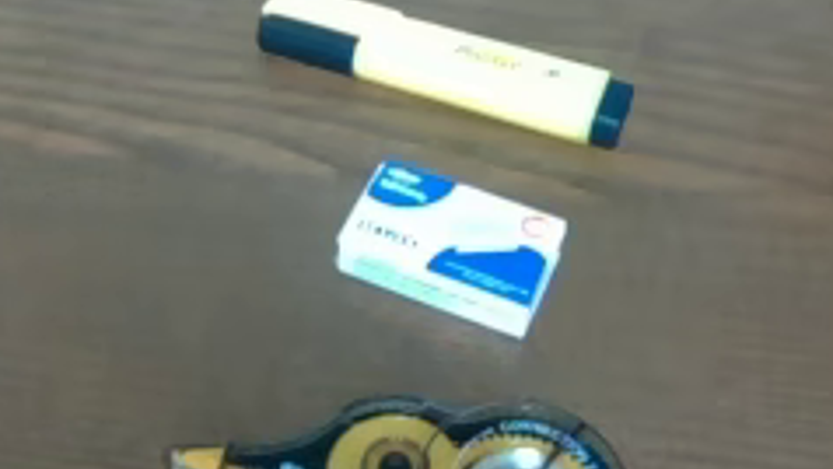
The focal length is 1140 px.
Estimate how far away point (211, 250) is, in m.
0.302
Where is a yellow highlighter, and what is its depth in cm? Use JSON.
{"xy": [323, 29], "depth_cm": 35.0}
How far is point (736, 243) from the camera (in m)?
0.313
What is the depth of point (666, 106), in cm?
35.4
